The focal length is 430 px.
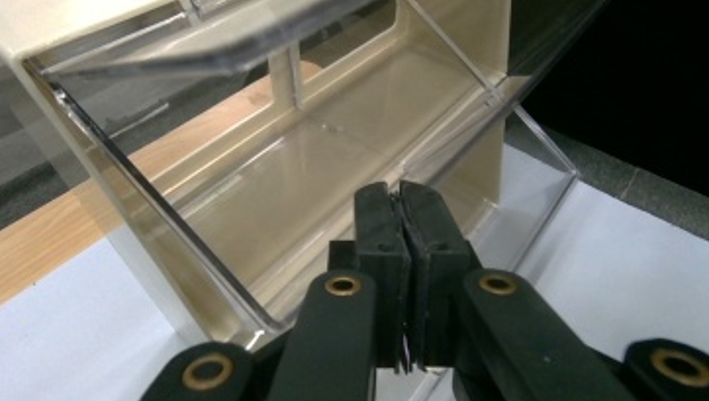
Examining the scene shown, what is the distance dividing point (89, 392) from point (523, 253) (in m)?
0.303

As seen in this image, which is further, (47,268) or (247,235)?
(47,268)

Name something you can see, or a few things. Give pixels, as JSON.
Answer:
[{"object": "lid", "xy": [277, 18]}]

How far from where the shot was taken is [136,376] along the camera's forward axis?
0.292 meters

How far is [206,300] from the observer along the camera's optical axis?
17.5 centimetres

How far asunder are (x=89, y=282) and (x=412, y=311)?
1.114 feet

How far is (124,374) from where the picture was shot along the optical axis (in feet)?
0.959

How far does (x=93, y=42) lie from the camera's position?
10.1 centimetres

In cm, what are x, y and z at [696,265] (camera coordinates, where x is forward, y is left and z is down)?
(36.1, -28.9, 5.5)

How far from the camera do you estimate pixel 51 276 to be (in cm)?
33.6

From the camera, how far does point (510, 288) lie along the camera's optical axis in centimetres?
7.1

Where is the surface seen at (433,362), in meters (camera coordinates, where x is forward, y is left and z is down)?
(0.081, -0.015, 0.031)

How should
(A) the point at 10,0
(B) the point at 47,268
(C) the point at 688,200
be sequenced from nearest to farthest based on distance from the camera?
1. (A) the point at 10,0
2. (B) the point at 47,268
3. (C) the point at 688,200

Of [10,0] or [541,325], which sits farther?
[10,0]

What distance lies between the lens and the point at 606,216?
393 mm

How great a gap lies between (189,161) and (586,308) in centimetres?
30.9

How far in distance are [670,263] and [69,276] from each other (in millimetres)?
498

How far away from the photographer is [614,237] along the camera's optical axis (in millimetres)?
378
